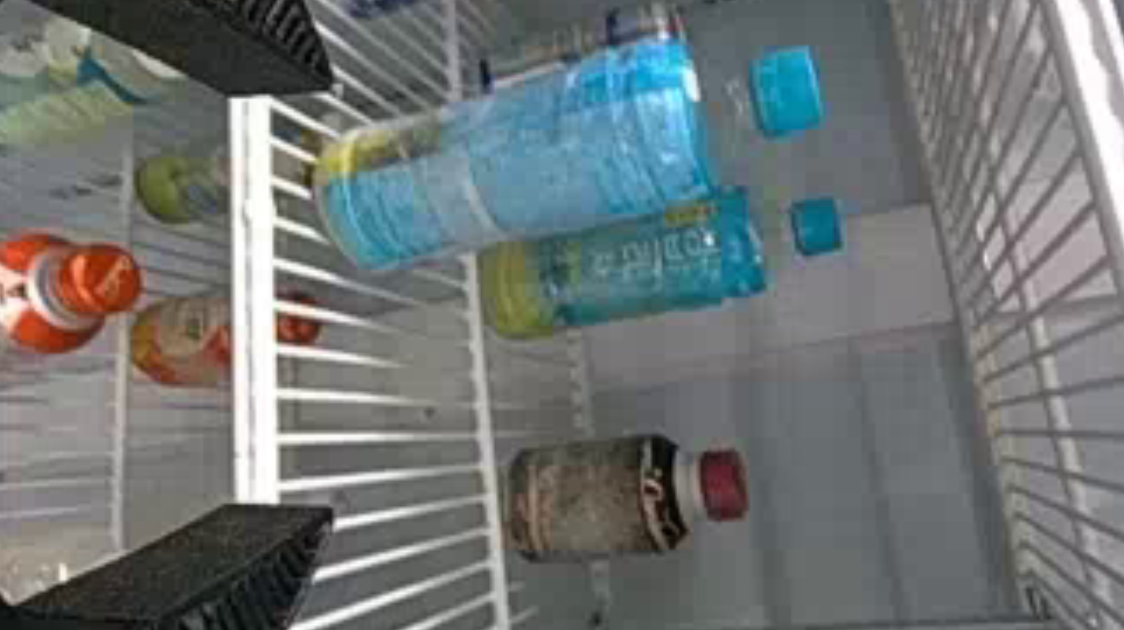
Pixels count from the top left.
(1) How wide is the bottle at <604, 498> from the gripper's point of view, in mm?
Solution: 60 mm
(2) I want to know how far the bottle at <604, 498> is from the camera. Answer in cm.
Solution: 40.1 cm
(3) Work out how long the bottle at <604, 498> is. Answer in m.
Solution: 0.129 m
